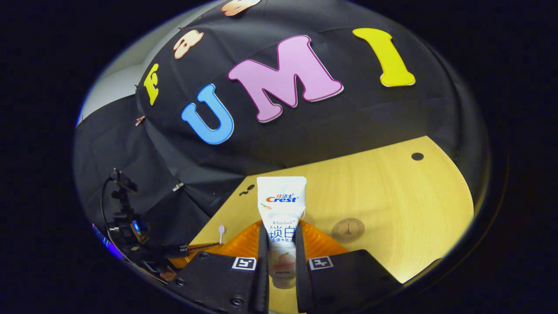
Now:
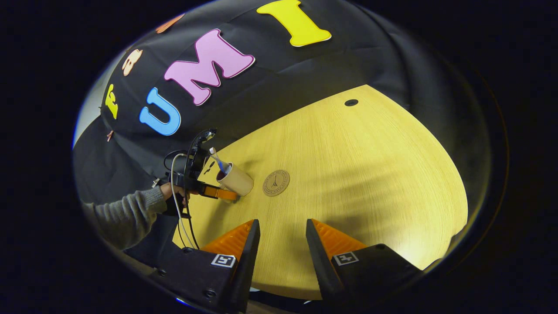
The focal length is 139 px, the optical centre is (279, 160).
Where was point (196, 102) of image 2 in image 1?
[260, 117]
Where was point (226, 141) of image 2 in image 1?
[270, 167]
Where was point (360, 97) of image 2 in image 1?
[424, 150]
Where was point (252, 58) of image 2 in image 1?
[340, 86]
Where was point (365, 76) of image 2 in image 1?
[427, 126]
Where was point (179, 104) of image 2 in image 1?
[236, 112]
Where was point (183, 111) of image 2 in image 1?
[238, 122]
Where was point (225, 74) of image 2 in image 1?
[306, 95]
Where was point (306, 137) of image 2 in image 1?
[379, 187]
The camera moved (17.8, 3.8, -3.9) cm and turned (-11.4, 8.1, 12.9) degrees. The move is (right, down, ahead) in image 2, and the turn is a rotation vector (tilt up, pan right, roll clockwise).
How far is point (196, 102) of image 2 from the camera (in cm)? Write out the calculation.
Match in image 1: (260, 117)
Lens distortion: too large to triangulate
Estimated depth ≈ 52.3 cm
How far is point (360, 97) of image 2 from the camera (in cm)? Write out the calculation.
Match in image 1: (424, 150)
Lens distortion: too large to triangulate
Estimated depth ≈ 39.4 cm
